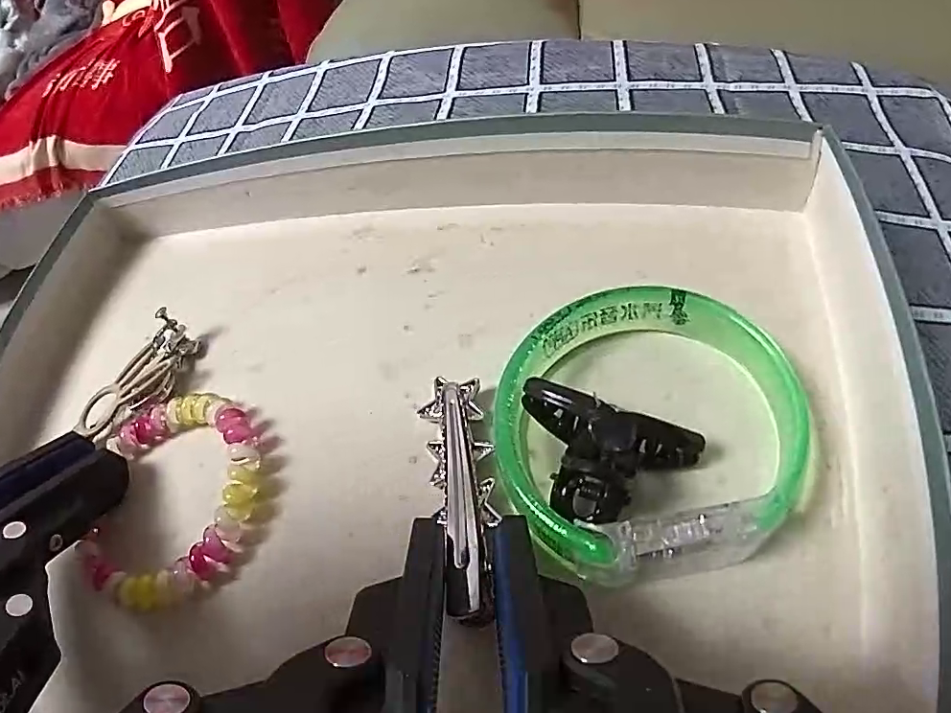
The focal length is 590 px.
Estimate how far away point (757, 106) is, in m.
0.20
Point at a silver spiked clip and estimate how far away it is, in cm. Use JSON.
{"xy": [466, 512], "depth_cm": 12.5}
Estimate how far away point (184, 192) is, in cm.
20.8
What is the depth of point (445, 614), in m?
0.12
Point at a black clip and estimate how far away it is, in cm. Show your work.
Location: (610, 443)
Edge pixels: (577, 519), (617, 408)
Apparent size = √((617 - 577)² + (519 - 408)²) = 118 px
Actual size ≈ 2.7 cm
Depth = focal length · actual size / apparent size = 590 · 2.7 / 118 = 13.5 cm
